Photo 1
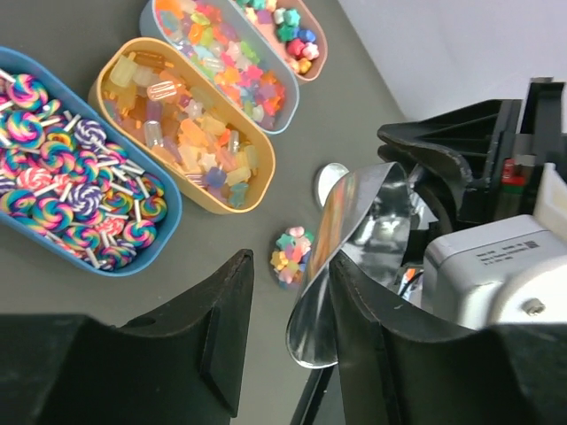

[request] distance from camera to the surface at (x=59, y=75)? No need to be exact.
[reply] 29 centimetres
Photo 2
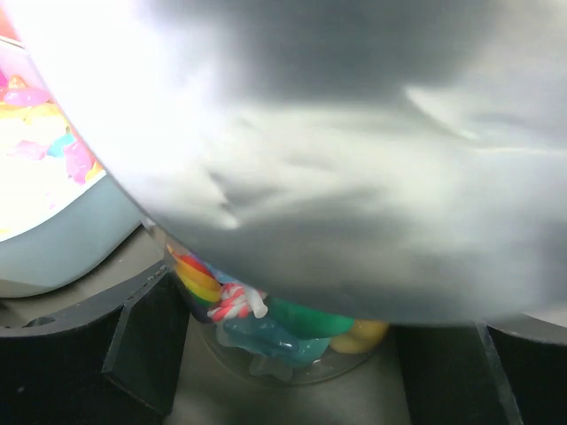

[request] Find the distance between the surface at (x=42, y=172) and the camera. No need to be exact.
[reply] 17 centimetres
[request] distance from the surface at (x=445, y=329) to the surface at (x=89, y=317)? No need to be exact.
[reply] 9 centimetres
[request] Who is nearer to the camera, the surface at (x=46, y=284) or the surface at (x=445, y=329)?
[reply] the surface at (x=445, y=329)
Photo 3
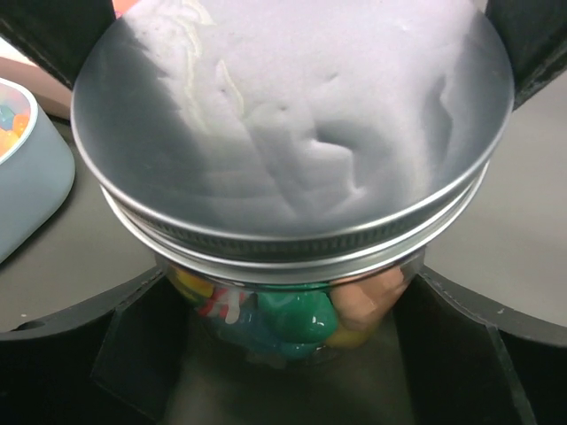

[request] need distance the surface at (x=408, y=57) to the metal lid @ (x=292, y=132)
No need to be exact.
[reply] 3 centimetres
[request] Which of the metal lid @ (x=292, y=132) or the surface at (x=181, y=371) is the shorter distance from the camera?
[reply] the metal lid @ (x=292, y=132)
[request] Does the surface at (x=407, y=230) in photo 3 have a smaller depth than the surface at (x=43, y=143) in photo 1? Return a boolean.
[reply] true
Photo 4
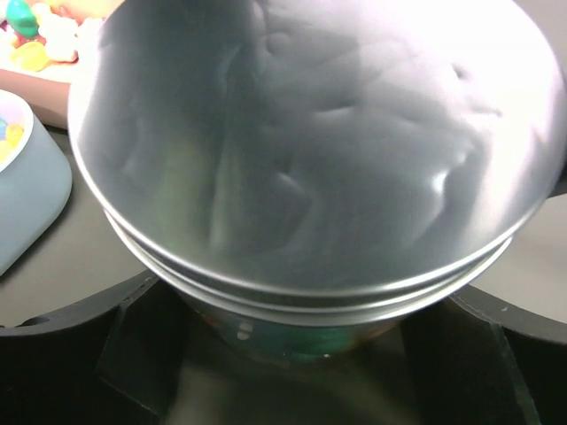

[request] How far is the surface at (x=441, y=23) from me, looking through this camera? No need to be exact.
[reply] 7 centimetres
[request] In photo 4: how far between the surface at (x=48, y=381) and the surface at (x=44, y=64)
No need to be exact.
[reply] 20 centimetres
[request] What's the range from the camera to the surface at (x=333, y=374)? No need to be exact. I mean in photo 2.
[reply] 12 centimetres
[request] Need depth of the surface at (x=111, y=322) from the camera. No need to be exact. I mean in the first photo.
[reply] 31 centimetres
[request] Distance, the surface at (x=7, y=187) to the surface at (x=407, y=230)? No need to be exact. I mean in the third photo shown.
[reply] 16 centimetres
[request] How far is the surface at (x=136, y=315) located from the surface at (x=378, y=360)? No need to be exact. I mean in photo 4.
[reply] 8 centimetres
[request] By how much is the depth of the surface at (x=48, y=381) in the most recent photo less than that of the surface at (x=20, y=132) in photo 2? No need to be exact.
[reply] 12 centimetres
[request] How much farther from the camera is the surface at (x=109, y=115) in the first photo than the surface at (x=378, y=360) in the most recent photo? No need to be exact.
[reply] 16 centimetres
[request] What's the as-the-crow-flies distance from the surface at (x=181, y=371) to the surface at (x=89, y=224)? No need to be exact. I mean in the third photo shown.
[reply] 7 centimetres
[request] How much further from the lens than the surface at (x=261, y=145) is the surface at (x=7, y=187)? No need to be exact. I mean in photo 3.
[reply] 7 centimetres
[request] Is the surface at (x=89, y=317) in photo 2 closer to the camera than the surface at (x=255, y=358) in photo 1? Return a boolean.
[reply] true
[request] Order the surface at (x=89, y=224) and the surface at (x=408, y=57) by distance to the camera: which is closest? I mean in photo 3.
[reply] the surface at (x=408, y=57)
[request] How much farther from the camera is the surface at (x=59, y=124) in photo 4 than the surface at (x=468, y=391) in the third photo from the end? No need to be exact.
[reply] 10 centimetres
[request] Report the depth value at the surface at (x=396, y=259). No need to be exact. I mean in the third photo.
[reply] 7 centimetres
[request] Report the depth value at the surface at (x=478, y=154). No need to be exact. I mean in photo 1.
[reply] 17 centimetres
